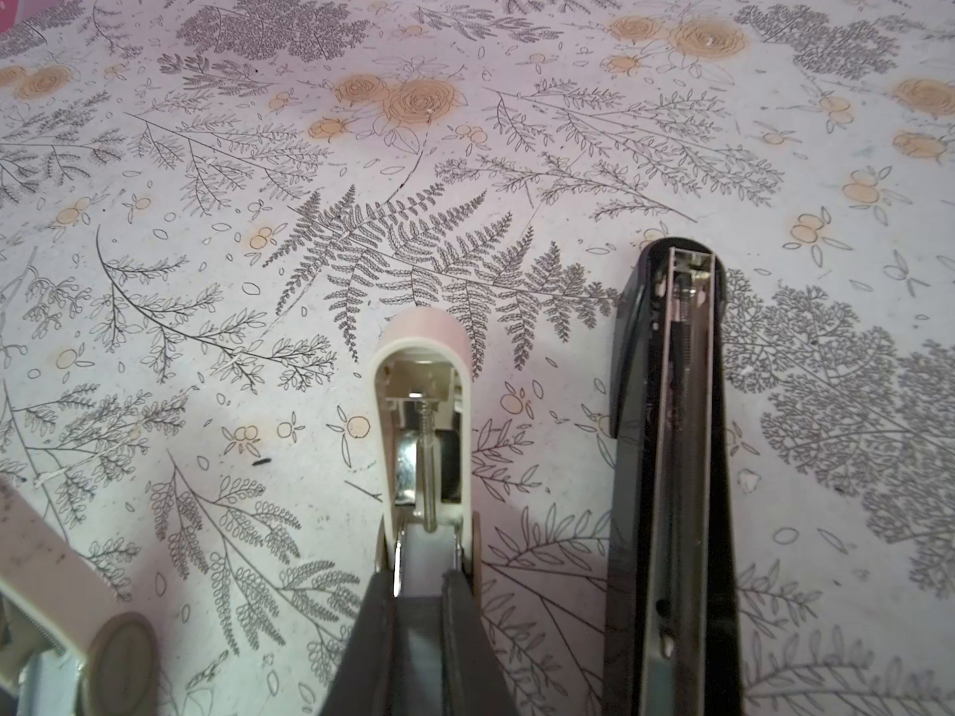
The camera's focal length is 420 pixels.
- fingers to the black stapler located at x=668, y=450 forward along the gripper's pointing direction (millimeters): 27
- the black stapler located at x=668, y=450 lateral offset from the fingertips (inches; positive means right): 2.7
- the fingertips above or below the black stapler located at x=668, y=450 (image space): below
